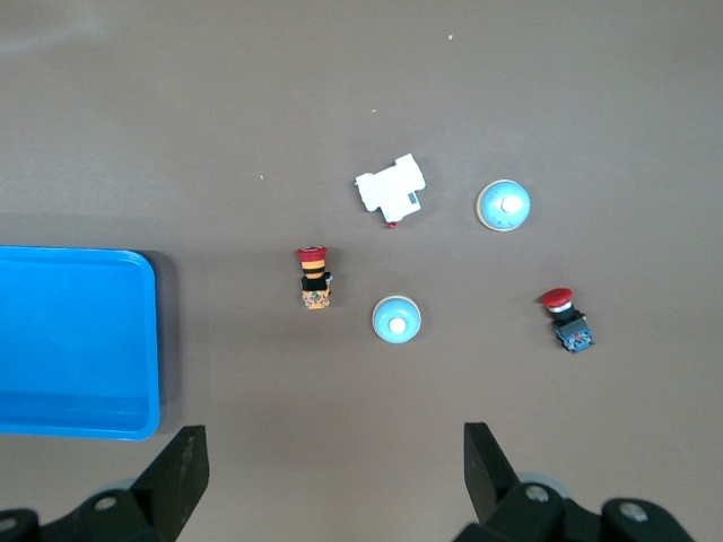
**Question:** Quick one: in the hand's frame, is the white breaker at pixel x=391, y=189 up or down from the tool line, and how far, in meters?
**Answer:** 0.118 up

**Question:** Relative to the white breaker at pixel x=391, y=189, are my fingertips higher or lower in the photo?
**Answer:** lower

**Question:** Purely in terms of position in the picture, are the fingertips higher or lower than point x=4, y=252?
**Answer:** lower

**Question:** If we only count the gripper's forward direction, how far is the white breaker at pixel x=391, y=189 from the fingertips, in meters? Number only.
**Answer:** 0.381

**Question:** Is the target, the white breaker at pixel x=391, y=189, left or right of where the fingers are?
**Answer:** right

